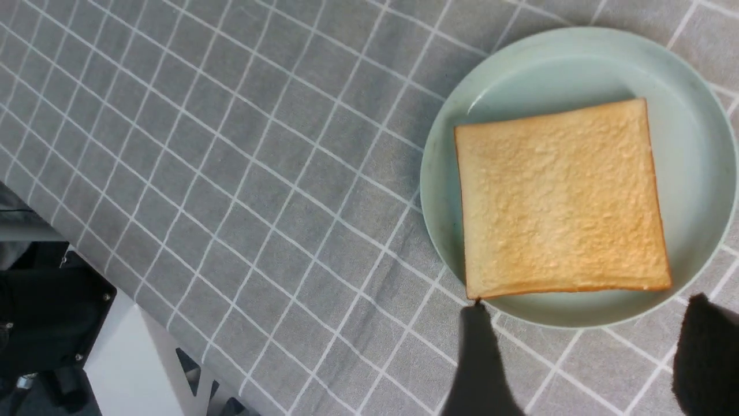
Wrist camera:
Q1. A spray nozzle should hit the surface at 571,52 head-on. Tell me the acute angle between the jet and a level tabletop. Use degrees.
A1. 61

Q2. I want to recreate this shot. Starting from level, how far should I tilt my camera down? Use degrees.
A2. 64

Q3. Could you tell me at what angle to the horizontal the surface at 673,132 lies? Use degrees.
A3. 2

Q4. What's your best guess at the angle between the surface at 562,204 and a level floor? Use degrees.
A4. 3

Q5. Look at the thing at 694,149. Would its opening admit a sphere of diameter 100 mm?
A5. Yes

